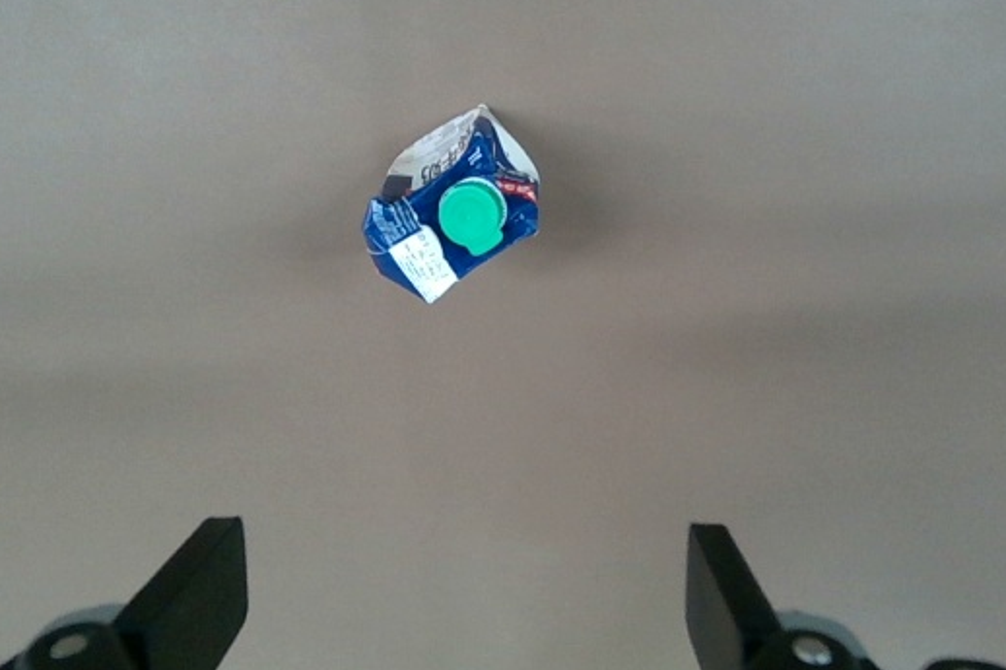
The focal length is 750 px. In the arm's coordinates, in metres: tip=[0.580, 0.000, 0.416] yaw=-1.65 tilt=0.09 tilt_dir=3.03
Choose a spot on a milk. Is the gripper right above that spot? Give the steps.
Milk: at (449, 226)
Where the gripper would land: (504, 235)
Offset right in the picture ≈ -0.024 m
Offset up in the picture ≈ 0.036 m
Picture right, in the arm's axes = (cos(yaw), sin(yaw)) = (cos(-1.65), sin(-1.65)) = (-0.079, -0.997)
Picture up, in the arm's axes = (-sin(yaw), cos(yaw)) = (0.997, -0.079)
Move = offset right × picture right + offset up × picture up = -0.024 × (-0.079, -0.997) + 0.036 × (0.997, -0.079) = (0.038, 0.021) m
Goal = tip + move = (0.580, 0.000) + (0.038, 0.021) = (0.618, 0.021) m
Distance to move = √(0.038² + 0.021²) = 0.043 m
Lined up (within 0.02 m)? 0.043 ≥ 0.02, so no
